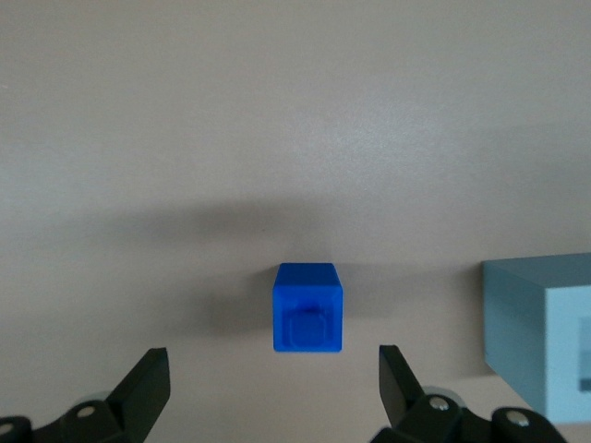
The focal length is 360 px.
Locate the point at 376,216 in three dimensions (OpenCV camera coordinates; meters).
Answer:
(0.064, -0.005, 0.298)

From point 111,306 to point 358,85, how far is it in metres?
0.283

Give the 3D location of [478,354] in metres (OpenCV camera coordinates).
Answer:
(0.157, 0.116, 0.308)

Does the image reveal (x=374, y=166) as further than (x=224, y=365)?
No

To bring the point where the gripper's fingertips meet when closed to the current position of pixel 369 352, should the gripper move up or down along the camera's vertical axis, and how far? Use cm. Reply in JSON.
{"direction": "down", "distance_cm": 6.1}

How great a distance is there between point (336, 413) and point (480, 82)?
1.012 feet

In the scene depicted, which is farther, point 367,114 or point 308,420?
point 308,420

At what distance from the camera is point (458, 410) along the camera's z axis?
0.092 m

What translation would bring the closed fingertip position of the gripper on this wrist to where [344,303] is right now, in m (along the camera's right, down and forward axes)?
(0.049, 0.017, 0.151)

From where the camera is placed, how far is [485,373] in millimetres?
311

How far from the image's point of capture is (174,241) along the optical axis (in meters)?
0.302

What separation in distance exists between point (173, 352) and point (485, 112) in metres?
0.334

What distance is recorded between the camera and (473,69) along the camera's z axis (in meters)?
0.284

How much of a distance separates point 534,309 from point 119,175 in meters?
0.328

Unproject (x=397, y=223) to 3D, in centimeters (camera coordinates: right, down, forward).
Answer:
(8.2, 0.1, 29.8)

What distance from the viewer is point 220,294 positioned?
0.307 meters

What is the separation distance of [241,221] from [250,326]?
3.64 inches

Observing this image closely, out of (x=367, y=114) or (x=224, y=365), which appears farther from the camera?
(x=224, y=365)

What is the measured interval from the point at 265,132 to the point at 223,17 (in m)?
0.097

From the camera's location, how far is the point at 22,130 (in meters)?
0.293

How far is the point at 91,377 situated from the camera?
0.316 m

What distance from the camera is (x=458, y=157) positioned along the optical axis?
0.292 meters

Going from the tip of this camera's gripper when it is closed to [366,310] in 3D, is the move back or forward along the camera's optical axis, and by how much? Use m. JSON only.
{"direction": "forward", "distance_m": 0.152}

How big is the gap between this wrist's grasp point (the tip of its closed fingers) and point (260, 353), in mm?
171

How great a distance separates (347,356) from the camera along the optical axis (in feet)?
1.022
